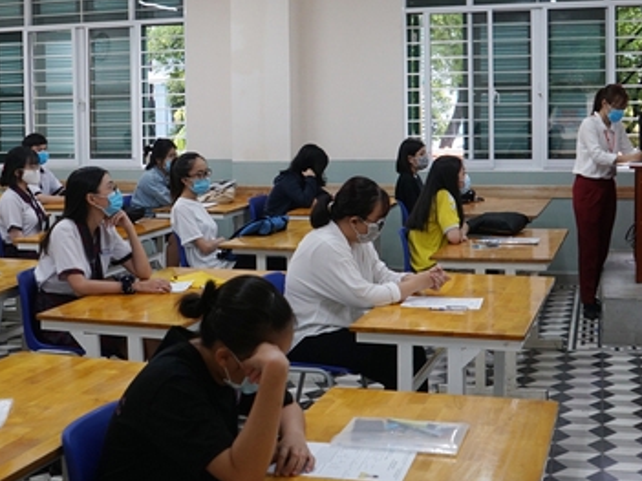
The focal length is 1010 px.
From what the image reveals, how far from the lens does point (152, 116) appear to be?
10365 mm

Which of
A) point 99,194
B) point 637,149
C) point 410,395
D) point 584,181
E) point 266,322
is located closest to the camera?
point 266,322

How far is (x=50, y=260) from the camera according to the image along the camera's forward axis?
4594 millimetres

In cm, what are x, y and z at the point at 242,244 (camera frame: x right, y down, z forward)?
(-48, 2, 619)

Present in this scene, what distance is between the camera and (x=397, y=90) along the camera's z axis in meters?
9.46

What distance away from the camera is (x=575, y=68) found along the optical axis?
9.16 m

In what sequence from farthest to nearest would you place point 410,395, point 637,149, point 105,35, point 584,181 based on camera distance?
point 105,35 > point 637,149 > point 584,181 > point 410,395

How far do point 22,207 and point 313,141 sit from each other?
3.63m

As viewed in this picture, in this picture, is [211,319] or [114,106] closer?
[211,319]

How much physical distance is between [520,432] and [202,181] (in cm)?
409

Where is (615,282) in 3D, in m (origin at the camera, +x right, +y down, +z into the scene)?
(2.01, 0.28, 7.04)

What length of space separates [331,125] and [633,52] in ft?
9.19

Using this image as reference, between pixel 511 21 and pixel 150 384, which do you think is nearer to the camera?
pixel 150 384

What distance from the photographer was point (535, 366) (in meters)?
6.17

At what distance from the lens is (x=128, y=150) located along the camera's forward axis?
34.5 feet

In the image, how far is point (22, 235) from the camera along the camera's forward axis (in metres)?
6.65

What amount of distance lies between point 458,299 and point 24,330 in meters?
1.92

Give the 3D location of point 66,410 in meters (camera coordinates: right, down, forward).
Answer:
(-0.71, 0.47, 2.83)

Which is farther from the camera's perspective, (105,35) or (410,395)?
(105,35)

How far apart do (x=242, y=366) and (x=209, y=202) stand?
6527 millimetres

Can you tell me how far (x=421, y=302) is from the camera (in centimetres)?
417

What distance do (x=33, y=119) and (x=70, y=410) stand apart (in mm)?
8490

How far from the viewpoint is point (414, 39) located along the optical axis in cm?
944
